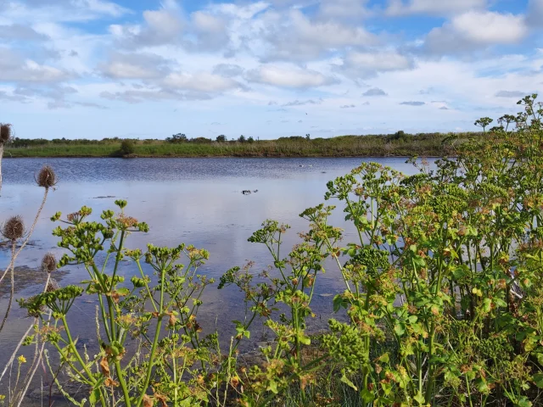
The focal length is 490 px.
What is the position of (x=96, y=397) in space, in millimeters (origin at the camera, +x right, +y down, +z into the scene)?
(-658, 728, 1849)

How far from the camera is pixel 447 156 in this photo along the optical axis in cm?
538

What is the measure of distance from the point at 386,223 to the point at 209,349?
2153 millimetres

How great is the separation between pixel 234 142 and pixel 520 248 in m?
47.8

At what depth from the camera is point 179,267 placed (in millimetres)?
3111

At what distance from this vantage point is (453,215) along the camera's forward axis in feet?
8.72

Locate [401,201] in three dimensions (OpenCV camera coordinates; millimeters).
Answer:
(947, -15, 3582)

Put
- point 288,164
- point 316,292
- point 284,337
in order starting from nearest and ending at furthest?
point 284,337 < point 316,292 < point 288,164

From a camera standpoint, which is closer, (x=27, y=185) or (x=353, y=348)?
(x=353, y=348)

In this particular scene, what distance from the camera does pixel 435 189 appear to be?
13.4 feet

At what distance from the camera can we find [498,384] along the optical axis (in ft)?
10.8

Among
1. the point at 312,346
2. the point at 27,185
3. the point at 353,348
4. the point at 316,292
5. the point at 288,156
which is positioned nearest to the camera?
the point at 353,348

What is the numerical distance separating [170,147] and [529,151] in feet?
145

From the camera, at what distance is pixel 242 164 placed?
33938 mm

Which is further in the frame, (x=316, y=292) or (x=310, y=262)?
(x=316, y=292)

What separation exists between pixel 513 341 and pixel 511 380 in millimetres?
335

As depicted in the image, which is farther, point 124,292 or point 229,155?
point 229,155

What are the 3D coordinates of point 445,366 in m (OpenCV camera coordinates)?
(0.89, 0.84, 2.53)

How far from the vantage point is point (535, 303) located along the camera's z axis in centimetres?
271

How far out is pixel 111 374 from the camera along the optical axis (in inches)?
162

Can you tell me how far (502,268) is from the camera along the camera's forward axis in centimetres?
296

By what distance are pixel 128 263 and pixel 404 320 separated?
709 centimetres

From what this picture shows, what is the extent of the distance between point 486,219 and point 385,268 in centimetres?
113
